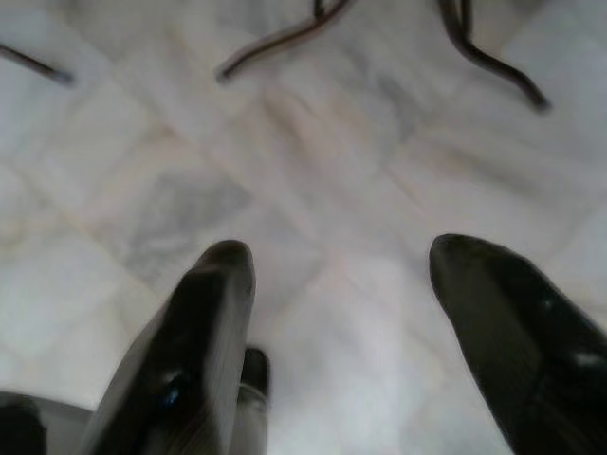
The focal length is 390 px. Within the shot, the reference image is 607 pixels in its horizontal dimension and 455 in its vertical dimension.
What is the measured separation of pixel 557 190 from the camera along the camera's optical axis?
2.473 ft

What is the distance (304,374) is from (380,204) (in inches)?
12.13

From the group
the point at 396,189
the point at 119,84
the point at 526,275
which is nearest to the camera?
the point at 526,275

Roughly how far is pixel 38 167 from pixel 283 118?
0.503 metres

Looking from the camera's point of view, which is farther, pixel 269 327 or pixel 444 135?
pixel 444 135

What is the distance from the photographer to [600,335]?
62 mm

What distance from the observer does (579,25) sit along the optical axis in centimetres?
81.7

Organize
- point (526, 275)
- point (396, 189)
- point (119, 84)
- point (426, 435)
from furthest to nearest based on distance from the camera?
point (119, 84) → point (396, 189) → point (426, 435) → point (526, 275)

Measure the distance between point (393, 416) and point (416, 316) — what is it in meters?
0.154

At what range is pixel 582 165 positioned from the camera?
0.770m

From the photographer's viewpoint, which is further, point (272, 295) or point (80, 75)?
point (80, 75)

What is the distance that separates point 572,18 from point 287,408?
97.3 cm

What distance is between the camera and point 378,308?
2.018 feet

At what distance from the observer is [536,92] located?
0.744m

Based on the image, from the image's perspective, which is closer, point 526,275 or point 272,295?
point 526,275

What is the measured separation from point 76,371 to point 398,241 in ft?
1.859

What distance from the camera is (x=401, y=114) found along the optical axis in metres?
0.736

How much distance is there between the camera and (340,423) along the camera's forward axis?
22.65 inches

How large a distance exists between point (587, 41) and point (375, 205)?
61.9cm

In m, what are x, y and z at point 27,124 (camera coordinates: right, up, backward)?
(-0.574, 0.211, -0.790)

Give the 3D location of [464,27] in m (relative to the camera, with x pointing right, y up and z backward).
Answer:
(0.269, 0.333, -0.634)

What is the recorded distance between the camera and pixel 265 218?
66.8 cm

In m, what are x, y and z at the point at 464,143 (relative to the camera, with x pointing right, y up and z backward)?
(0.312, 0.160, -0.739)
